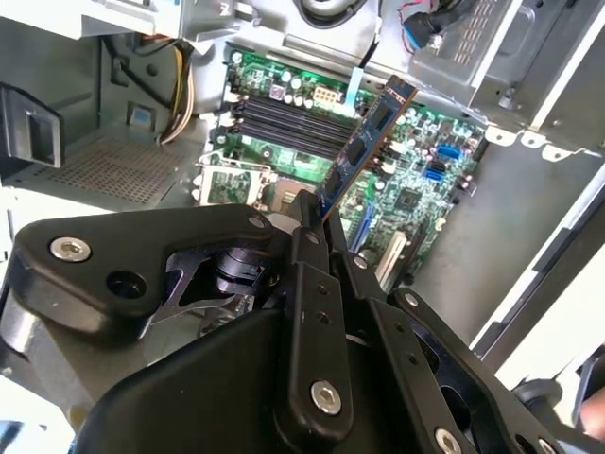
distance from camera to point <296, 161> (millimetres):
355
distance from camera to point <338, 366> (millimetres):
71
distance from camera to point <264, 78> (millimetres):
318
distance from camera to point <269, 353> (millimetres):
76
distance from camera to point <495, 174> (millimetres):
326
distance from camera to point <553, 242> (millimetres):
222
